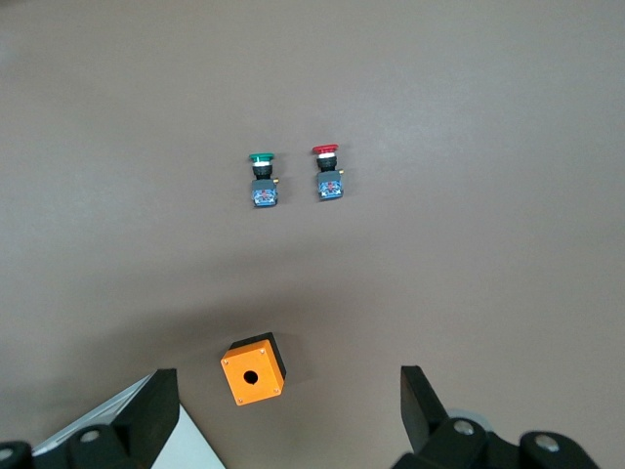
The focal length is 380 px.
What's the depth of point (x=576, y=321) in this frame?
58.3 cm
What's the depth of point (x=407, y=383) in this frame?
14.1 cm
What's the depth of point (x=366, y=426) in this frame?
63.3 cm
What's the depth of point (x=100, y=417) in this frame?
60.7 cm
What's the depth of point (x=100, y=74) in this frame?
57.9 cm
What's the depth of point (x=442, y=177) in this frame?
56.6 cm
